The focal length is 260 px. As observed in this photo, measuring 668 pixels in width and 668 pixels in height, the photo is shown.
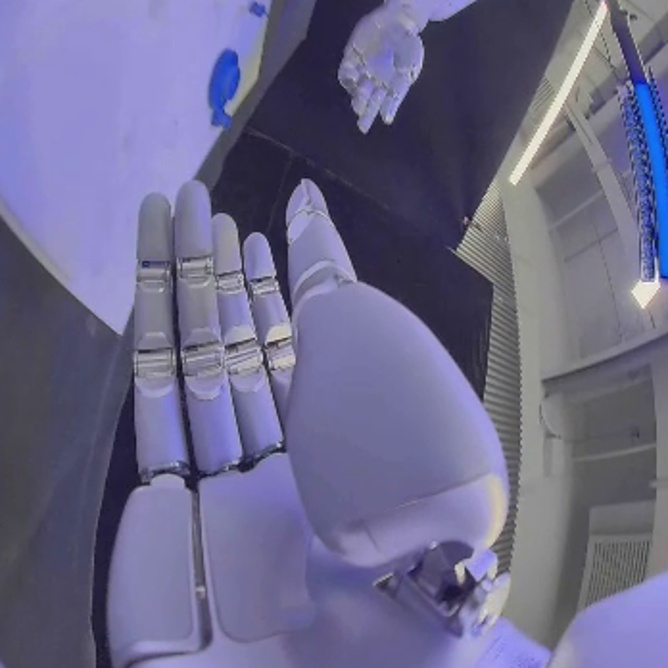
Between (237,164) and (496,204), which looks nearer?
(237,164)

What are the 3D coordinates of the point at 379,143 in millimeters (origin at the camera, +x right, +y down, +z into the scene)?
(186, -615, 923)

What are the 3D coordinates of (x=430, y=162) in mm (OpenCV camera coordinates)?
(433, -597, 992)

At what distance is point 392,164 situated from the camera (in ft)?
3.26

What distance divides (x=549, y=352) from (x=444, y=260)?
1261 mm

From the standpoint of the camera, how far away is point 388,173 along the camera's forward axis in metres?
1.02

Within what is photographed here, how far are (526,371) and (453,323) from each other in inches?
31.19

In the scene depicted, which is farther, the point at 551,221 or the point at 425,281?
the point at 551,221

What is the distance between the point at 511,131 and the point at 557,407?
153.4 centimetres

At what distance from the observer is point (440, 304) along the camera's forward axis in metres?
1.08

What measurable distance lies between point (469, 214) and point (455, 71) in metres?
0.64

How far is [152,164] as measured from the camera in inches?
6.99

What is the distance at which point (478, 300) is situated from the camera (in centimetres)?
120.6

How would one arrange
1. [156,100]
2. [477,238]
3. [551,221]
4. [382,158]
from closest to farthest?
[156,100] → [382,158] → [477,238] → [551,221]

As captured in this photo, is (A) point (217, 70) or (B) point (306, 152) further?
(B) point (306, 152)

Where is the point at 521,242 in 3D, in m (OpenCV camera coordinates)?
(1.493, -0.538, 1.693)

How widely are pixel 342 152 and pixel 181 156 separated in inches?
33.75

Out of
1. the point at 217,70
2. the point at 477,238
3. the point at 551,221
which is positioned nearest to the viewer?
the point at 217,70

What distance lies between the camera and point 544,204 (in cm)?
216.9

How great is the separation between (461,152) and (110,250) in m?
1.24

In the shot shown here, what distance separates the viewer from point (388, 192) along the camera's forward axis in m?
1.08

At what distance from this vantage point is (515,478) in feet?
3.90

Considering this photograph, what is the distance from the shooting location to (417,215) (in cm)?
118.1
